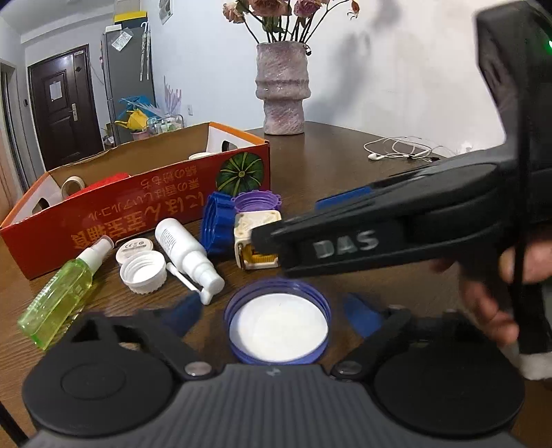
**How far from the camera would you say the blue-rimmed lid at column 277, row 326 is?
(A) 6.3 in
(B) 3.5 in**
A

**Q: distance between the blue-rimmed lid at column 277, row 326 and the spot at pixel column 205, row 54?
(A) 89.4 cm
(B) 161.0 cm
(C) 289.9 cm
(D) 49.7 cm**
B

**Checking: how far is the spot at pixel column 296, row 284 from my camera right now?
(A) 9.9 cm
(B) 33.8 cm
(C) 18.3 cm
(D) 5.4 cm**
C

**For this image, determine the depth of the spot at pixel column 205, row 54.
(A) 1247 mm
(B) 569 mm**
A

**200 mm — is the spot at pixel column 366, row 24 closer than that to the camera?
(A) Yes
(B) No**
B

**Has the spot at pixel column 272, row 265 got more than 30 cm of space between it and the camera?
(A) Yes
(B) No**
B

